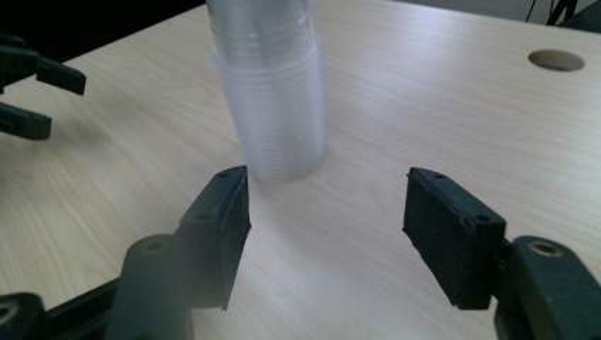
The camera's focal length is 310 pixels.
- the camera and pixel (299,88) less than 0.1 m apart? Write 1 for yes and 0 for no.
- 0
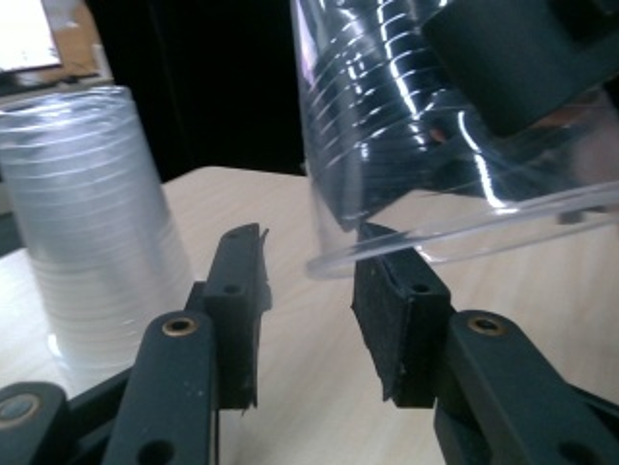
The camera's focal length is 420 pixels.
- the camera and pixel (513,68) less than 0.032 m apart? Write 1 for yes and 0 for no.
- 0
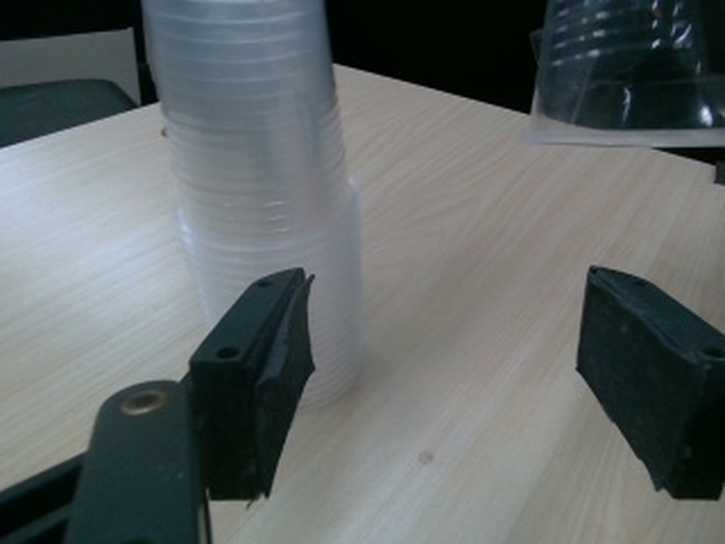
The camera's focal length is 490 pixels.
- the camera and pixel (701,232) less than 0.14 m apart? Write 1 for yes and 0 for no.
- 0
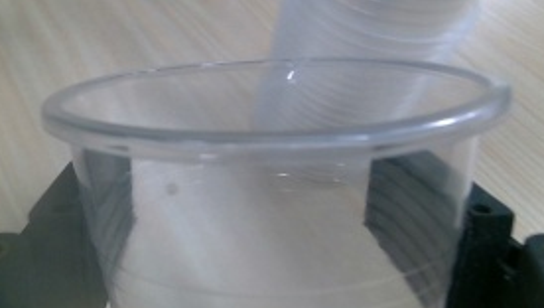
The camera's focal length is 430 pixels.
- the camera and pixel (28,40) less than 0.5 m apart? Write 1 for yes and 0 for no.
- 1
